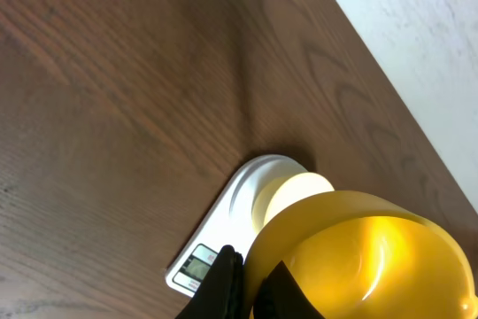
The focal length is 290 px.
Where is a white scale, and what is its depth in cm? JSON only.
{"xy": [226, 229], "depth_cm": 35.7}
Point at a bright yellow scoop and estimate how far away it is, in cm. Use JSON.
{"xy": [378, 265], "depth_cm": 10.2}
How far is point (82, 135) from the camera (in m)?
0.287
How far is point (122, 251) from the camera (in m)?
0.318
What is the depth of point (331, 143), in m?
0.473
